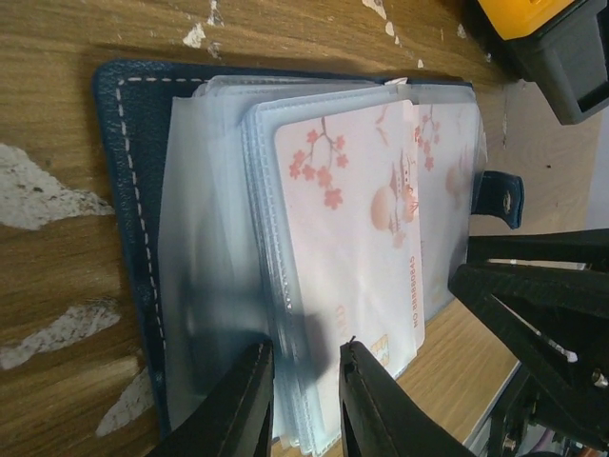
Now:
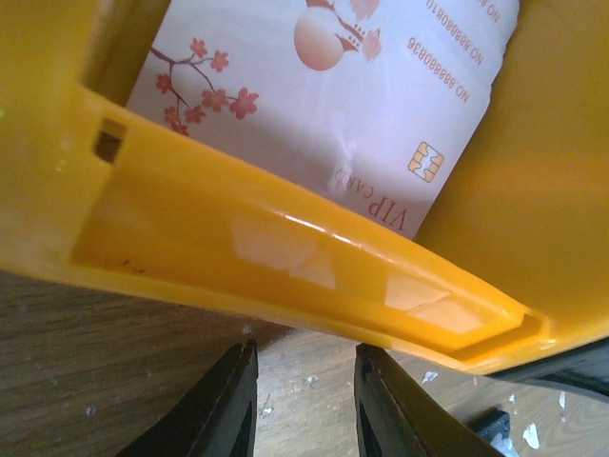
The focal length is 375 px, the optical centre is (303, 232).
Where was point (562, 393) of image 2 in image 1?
[504, 117]
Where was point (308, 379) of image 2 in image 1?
out of view
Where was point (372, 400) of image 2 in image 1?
on the gripper
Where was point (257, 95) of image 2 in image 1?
moved
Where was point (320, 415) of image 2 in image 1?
out of view
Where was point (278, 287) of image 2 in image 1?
out of view
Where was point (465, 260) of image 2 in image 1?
out of view
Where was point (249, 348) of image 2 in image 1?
on the gripper
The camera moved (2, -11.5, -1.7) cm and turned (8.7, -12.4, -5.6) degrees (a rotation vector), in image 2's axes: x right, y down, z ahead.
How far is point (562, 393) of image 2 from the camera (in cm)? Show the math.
Same point in image 1: (504, 117)
Lens distortion: small
With the camera's turn undone = (504, 117) rotated by (-8.7, 12.4, 5.6) degrees = (624, 191)
Parallax in y = 191 - 393 = -202 px
Pixels from centre = 191 - 232 = -41 px
Depth = (focal length * move down - pixels from centre * move ahead) / parallax = (375 * (-11.5) - (-41) * (-1.7)) / (-202) = (-4312.5 - 69.7) / (-202) = -4382.2 / (-202) = 21.7 cm
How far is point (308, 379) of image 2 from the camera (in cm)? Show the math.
Same point in image 1: out of view, so can't triangulate
Depth by eye ≈ 11.1 cm
